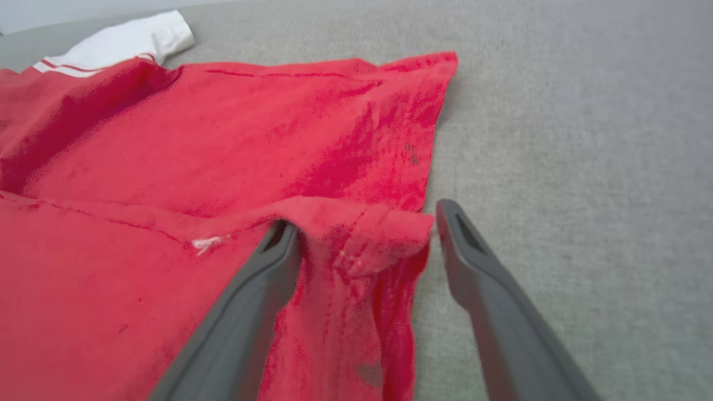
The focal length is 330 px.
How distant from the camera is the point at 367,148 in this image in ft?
0.55

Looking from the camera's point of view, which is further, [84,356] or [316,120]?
[316,120]

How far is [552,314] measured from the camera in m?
0.12

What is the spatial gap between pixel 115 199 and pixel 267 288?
0.16 meters

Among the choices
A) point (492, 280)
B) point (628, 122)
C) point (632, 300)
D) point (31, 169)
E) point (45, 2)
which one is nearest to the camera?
point (492, 280)

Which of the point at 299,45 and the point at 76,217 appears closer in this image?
the point at 76,217

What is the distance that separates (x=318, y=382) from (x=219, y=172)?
123mm

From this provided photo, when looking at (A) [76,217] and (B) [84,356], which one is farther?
(A) [76,217]

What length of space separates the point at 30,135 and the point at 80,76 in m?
0.09

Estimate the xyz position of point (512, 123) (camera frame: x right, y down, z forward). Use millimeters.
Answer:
(84, -42, 170)

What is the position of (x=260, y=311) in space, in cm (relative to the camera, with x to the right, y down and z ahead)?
(-2.1, 2.4, 7.2)

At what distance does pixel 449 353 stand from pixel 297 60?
213 millimetres

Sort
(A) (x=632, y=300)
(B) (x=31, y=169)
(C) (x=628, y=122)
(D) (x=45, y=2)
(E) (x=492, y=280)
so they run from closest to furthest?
1. (E) (x=492, y=280)
2. (A) (x=632, y=300)
3. (C) (x=628, y=122)
4. (B) (x=31, y=169)
5. (D) (x=45, y=2)

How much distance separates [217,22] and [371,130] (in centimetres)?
24.1

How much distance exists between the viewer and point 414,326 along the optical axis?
4.95 inches

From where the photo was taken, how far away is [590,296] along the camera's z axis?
0.12 meters

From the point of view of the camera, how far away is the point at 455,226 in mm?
91

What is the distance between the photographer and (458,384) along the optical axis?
0.11 meters

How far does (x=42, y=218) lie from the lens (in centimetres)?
18.5

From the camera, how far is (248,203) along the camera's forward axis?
0.550 feet

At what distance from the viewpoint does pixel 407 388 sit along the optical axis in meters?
0.12

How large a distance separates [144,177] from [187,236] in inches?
2.35

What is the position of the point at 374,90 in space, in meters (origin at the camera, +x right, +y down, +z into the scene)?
(0.010, -0.064, 0.184)
